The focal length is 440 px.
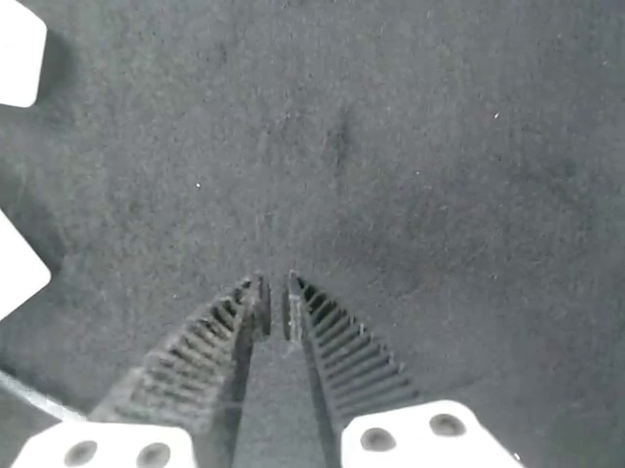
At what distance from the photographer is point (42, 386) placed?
0.156 metres

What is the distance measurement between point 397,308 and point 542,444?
77 mm

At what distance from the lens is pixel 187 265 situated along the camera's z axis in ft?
0.511

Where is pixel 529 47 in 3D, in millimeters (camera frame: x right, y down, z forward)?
(78, -64, 157)

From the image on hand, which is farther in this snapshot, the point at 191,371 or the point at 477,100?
the point at 477,100

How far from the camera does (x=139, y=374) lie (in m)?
0.089

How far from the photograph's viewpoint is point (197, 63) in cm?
15.2

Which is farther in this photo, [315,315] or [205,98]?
[205,98]

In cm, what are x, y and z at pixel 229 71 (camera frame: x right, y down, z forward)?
(-2.6, -5.4, 15.3)

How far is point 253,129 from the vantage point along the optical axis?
0.154 m

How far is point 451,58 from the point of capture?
156 mm

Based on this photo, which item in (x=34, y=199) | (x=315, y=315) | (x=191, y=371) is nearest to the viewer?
(x=191, y=371)

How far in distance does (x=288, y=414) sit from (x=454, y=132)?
0.386 ft

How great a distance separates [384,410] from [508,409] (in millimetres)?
108

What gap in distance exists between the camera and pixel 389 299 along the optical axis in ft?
0.526

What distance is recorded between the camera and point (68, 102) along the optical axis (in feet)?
0.495

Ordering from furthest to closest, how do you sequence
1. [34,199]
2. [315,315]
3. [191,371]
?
1. [34,199]
2. [315,315]
3. [191,371]

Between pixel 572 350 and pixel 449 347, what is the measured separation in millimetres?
47

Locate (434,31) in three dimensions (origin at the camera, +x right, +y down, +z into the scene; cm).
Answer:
(4.4, -6.8, 15.5)

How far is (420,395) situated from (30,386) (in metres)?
0.141

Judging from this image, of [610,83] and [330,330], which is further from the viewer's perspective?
[610,83]

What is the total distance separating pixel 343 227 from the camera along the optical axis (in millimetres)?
158

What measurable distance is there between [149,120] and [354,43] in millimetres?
75
